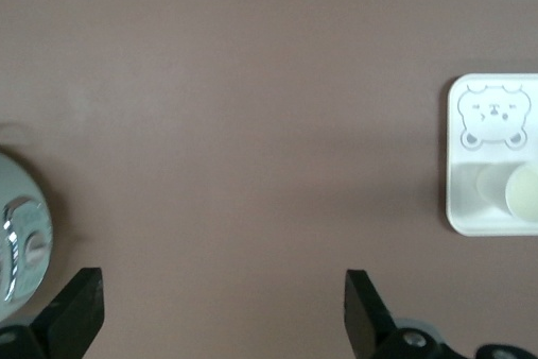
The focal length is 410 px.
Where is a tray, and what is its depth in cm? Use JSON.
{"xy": [469, 184], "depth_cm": 57.0}
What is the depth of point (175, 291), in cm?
57.7
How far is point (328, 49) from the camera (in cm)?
56.8
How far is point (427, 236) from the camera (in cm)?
57.6
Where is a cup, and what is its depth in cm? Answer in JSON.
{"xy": [535, 193], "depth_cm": 50.0}
